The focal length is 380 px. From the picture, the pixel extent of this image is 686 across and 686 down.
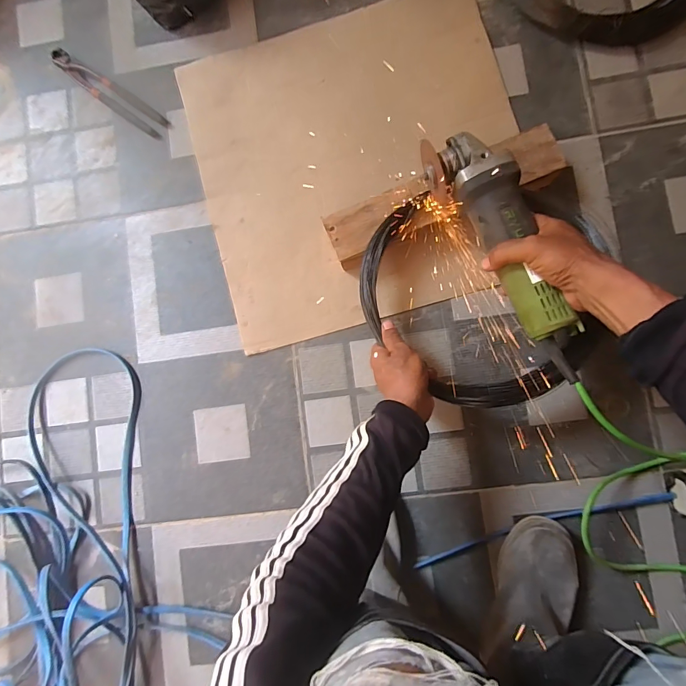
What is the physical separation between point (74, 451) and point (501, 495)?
2.232 feet

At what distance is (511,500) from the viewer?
1.830ft

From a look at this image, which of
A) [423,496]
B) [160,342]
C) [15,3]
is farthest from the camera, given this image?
[15,3]

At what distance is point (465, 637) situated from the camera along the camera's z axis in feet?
1.75

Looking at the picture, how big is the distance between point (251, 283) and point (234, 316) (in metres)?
0.06

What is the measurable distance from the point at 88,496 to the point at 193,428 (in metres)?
0.21

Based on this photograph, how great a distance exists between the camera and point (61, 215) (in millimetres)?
658

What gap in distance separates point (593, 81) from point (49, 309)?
37.99 inches

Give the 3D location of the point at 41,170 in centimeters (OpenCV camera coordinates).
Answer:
(-53.3, -30.5, 66.8)

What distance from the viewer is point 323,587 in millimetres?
300

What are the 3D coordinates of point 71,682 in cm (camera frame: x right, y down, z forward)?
(-34.9, 43.6, 48.6)

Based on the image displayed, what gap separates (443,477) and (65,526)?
601 mm

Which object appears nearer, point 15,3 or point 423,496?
point 423,496

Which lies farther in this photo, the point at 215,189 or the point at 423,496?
the point at 215,189

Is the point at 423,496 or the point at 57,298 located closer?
the point at 423,496

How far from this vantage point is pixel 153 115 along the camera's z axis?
2.149 ft

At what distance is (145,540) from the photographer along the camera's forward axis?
23.89 inches

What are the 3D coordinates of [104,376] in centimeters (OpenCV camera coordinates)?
(-39.5, 5.5, 62.6)

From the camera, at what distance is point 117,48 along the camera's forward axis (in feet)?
2.24

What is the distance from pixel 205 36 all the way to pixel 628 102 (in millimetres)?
714

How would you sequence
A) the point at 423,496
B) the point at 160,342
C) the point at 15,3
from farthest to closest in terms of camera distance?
1. the point at 15,3
2. the point at 160,342
3. the point at 423,496

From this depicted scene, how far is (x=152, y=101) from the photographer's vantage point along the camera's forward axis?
25.92 inches

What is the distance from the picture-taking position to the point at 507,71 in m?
0.61
